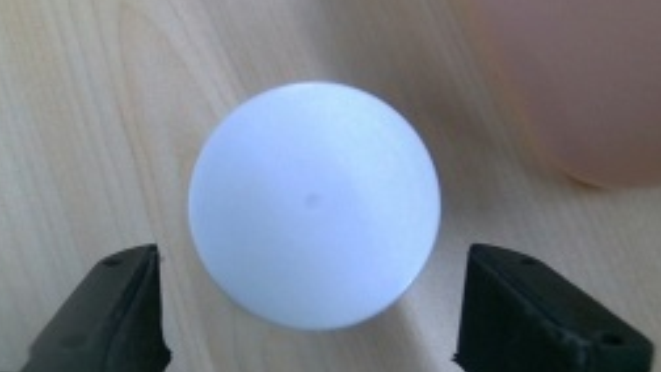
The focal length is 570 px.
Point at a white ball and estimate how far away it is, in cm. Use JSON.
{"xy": [313, 189], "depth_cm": 9.0}
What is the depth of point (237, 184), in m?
0.090
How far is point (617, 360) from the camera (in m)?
0.066
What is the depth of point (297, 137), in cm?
9.0
